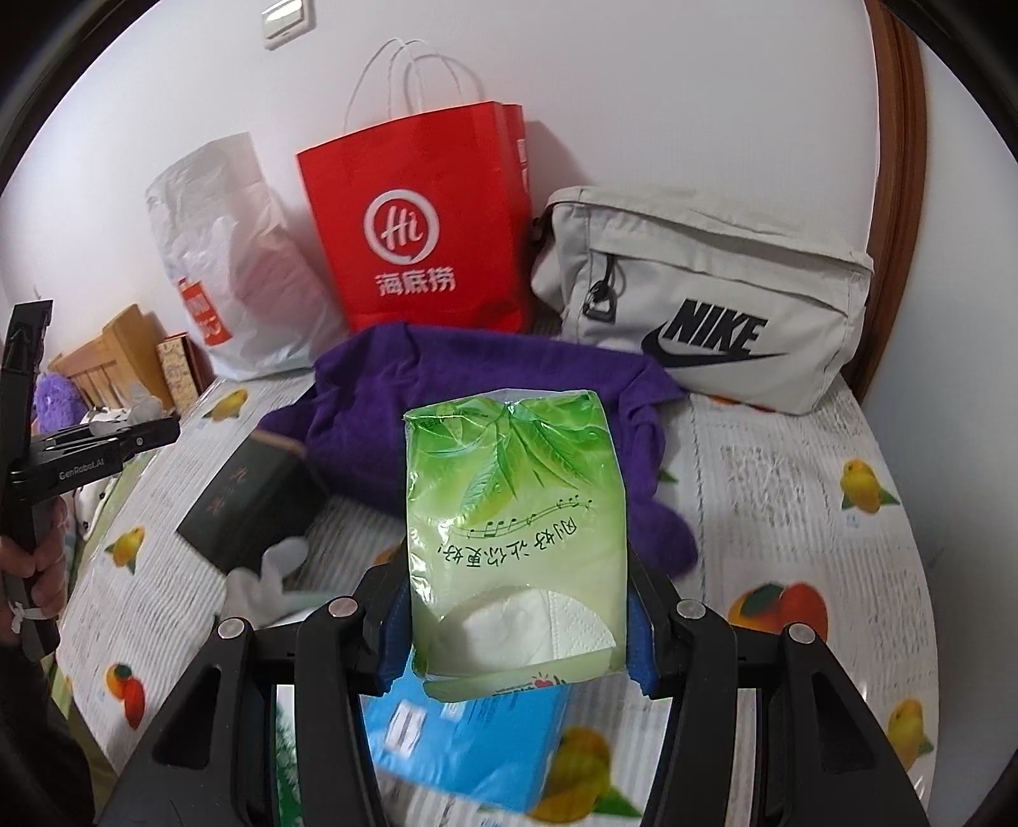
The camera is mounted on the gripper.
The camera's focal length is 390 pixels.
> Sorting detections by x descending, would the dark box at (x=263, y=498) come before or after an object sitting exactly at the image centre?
after
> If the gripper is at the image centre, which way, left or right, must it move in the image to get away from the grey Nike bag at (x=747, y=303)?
left
